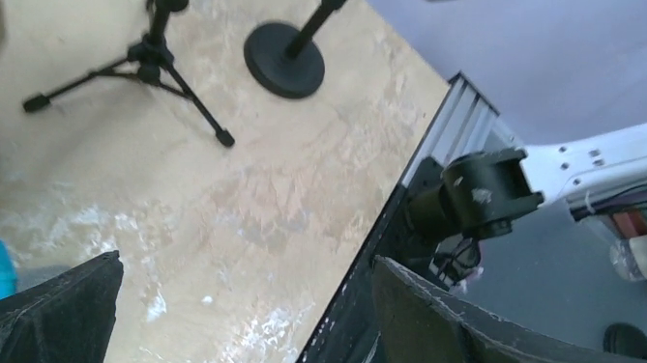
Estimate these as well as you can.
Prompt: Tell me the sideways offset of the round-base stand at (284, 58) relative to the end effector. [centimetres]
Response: Right by 2.8cm

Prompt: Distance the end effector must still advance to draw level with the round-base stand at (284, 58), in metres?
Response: 0.392m

